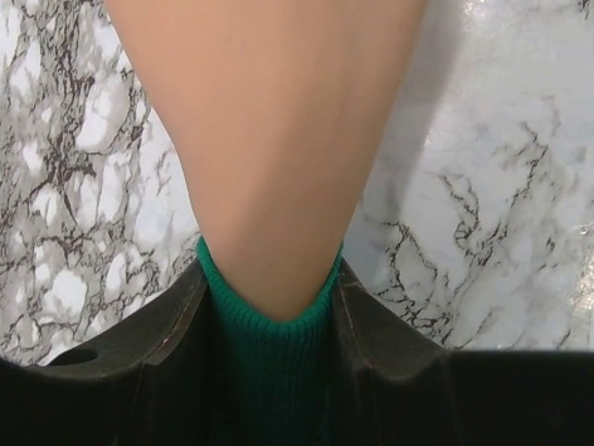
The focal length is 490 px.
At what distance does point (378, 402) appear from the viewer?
0.206 ft

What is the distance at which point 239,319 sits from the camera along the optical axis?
0.360 ft

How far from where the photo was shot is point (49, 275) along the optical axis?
24.9 centimetres

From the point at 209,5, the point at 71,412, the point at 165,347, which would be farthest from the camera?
the point at 209,5

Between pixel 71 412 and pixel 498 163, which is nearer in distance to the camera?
pixel 71 412

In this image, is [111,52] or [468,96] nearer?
[468,96]

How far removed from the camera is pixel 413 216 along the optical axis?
184mm

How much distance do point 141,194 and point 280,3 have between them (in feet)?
0.467

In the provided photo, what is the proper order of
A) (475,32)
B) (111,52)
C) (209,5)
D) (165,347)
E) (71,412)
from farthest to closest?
(111,52) > (475,32) > (209,5) > (165,347) > (71,412)

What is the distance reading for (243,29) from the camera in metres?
0.104

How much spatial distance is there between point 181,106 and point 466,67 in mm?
105

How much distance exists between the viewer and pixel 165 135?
213 millimetres

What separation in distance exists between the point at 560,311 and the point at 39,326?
0.798 ft

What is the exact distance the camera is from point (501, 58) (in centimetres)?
16.5

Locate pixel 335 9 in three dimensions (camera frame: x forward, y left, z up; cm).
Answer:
(10.3, -0.8, 4.5)

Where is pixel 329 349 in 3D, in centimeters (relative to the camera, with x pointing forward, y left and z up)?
(11.6, -0.7, -2.9)

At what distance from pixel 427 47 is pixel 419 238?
0.069 m

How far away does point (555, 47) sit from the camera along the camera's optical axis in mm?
159

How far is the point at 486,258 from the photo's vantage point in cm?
17.8

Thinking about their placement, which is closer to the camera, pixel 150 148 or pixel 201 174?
pixel 201 174

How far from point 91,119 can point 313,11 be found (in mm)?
157

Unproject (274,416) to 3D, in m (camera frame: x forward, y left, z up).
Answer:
(0.116, 0.005, -0.045)

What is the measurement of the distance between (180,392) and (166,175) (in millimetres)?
141
